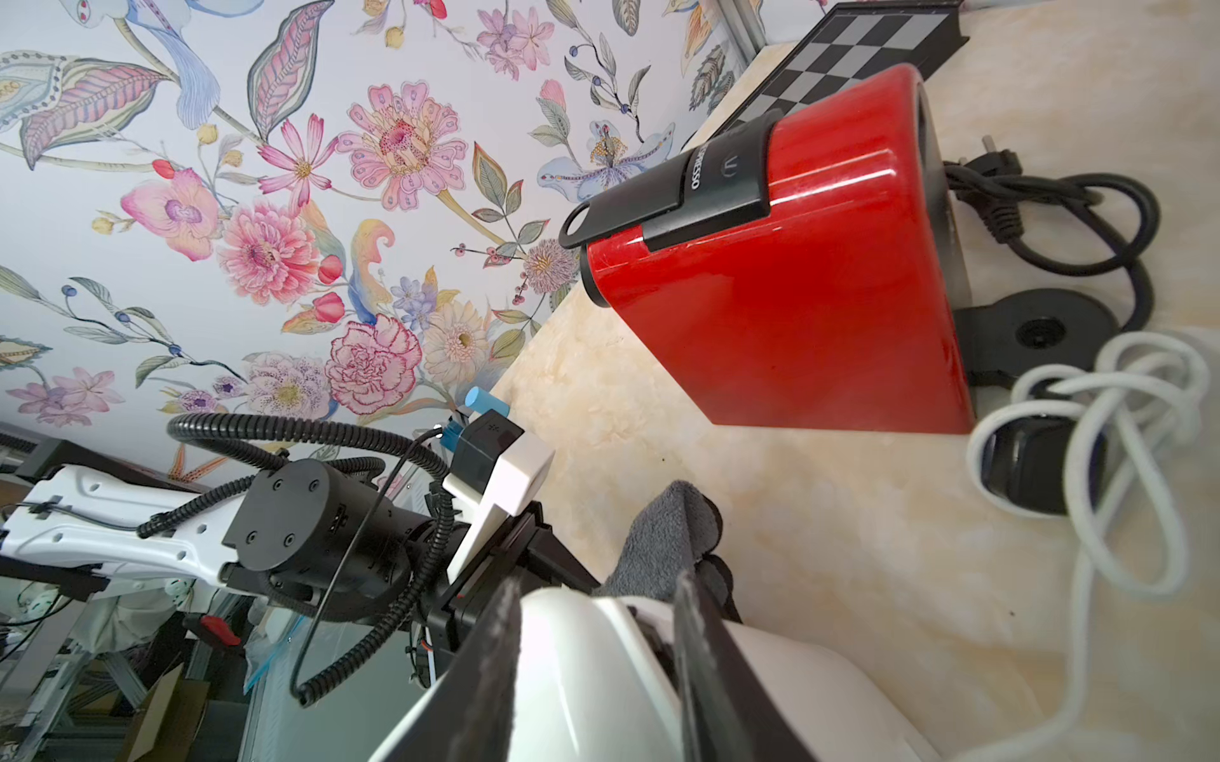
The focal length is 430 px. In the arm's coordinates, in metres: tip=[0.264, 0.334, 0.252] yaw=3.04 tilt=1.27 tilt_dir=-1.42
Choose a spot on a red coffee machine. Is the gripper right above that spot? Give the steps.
Red coffee machine: pixel (772, 258)
Going straight down, the gripper lands at: (872, 705)
Offset right in the picture ≈ 0.054 m, ignoring height (the point only appears left of the landing spot because of the viewpoint)
Offset up in the picture ≈ 0.153 m
Picture right, in the arm's axes = (cos(yaw), sin(yaw)) = (cos(3.04), sin(3.04)) = (-0.995, 0.101)
Picture up, in the arm's axes = (-sin(yaw), cos(yaw)) = (-0.101, -0.995)
Move = offset right · picture right + offset up · picture up = 0.054 · (-0.995, 0.101) + 0.153 · (-0.101, -0.995) = (-0.069, -0.147) m
Target = tip + move = (0.264, 0.334) + (-0.069, -0.147) = (0.195, 0.187) m
Distance to move = √((-0.069)² + (-0.147)²) = 0.162 m
Lined up (within 0.02 m)? 0.162 ≥ 0.02, so no
